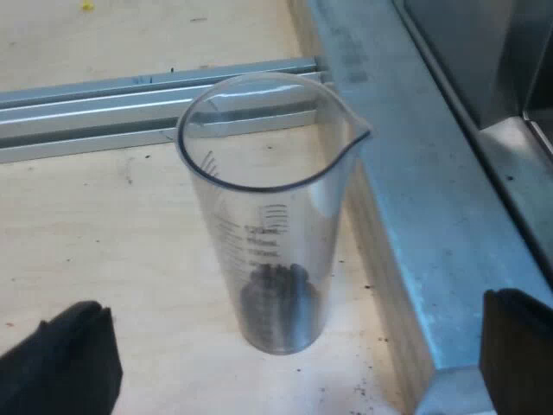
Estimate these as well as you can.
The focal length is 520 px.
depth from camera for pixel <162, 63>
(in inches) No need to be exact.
14 in
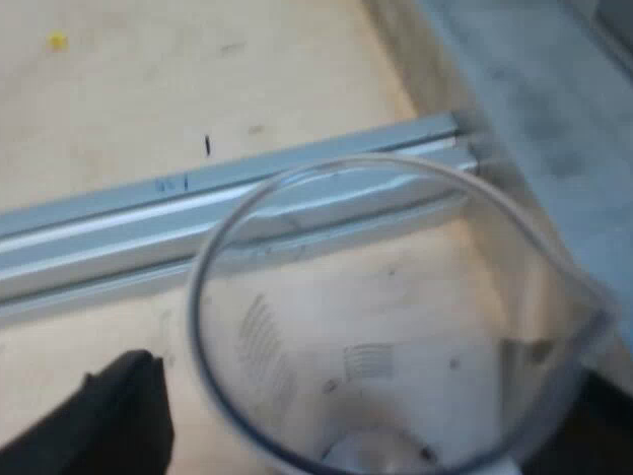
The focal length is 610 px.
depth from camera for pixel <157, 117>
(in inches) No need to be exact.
11 in
